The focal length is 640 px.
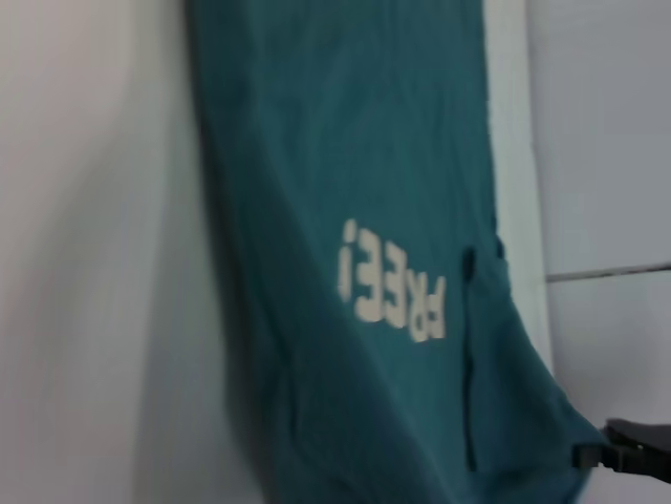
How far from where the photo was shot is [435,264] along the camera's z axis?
496 millimetres

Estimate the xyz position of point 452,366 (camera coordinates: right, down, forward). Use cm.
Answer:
(9.8, 8.8, 50.9)

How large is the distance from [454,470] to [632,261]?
1.805ft

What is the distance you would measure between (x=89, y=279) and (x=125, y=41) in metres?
0.09

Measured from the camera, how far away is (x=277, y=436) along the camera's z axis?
267 mm

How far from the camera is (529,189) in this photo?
926 mm

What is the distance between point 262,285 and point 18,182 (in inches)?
4.01

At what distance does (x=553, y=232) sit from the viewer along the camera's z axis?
3.143 ft

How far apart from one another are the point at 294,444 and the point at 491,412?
336mm

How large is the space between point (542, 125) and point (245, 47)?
2.688 feet

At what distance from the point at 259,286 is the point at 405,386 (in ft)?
0.64

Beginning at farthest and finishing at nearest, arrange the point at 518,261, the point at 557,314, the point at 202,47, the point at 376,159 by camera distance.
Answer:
1. the point at 557,314
2. the point at 518,261
3. the point at 376,159
4. the point at 202,47

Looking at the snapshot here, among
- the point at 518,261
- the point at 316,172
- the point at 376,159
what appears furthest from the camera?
the point at 518,261

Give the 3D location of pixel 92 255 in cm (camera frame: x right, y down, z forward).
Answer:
(-7.5, 0.0, 20.6)

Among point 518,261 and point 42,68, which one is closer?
point 42,68

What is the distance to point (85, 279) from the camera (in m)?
0.20

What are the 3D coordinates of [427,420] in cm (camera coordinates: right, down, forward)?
(6.9, 11.5, 45.0)

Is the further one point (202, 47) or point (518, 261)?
point (518, 261)

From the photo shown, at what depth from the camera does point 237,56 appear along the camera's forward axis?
26.7 cm

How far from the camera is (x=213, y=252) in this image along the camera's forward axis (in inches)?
10.21

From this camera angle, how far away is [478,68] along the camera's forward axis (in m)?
0.69

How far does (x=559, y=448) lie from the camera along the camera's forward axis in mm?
553

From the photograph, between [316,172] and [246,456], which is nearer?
[246,456]
